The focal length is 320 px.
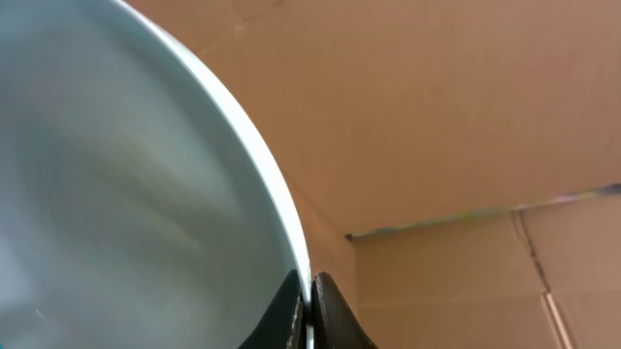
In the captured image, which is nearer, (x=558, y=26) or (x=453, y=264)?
(x=558, y=26)

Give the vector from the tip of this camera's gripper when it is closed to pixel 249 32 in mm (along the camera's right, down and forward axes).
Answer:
(-82, -236, 353)

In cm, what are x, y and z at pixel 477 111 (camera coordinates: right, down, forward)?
(30.0, -11.0, 55.2)

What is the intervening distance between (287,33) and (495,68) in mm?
323

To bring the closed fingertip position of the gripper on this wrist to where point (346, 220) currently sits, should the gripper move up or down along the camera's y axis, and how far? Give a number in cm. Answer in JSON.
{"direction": "down", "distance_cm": 9.2}

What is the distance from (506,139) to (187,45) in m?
0.59

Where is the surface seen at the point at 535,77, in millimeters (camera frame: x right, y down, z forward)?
(360, -153, 494)

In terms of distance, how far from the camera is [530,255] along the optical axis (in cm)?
70.3

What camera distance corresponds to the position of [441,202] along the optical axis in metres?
0.77

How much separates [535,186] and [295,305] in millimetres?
829

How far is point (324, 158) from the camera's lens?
0.66 metres

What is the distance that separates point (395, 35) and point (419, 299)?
62.3 centimetres

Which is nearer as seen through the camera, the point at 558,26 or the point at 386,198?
the point at 558,26

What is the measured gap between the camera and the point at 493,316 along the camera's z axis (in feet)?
2.23

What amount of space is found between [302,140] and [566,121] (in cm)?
48.0

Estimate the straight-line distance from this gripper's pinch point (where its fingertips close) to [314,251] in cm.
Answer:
63.4

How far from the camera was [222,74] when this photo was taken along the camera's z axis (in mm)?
502

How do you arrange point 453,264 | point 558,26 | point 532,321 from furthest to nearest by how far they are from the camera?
1. point 453,264
2. point 532,321
3. point 558,26

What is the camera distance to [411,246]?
85.0 centimetres

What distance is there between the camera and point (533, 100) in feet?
1.73

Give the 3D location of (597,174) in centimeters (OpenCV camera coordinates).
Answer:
(62.4, 0.2, 67.2)

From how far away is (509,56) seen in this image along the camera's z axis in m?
0.47

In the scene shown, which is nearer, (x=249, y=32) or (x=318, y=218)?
(x=249, y=32)

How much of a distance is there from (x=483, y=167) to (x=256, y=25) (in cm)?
53.6

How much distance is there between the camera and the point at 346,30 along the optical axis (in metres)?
0.45

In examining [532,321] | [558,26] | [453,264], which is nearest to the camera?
[558,26]

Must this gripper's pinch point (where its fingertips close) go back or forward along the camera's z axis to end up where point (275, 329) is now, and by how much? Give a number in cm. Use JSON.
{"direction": "back", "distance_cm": 3.4}
